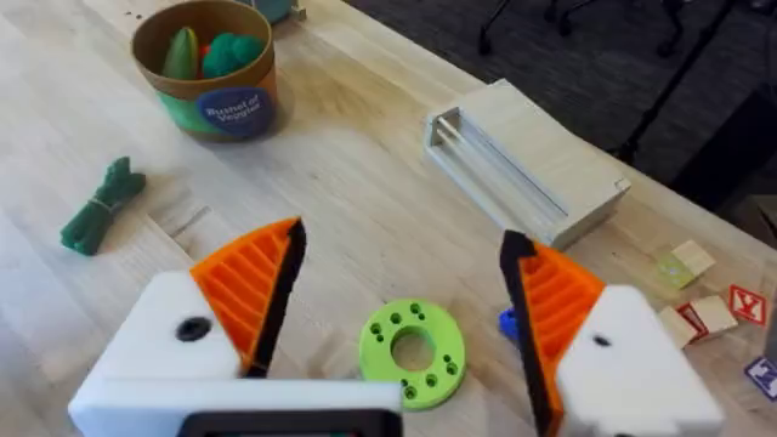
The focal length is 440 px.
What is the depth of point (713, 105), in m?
1.928
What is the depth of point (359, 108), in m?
0.542
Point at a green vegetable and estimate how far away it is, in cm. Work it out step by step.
Position in the image: (103, 206)
Edge pixels: (73, 249), (130, 171)
Span in pixels = √((130 - 73)² + (249 - 171)²) = 97 px
True span ≈ 8.9 cm
Distance = focal length × true span / span in pixels = 440 × 8.9 / 97 = 40.4 cm
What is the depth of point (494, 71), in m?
1.962
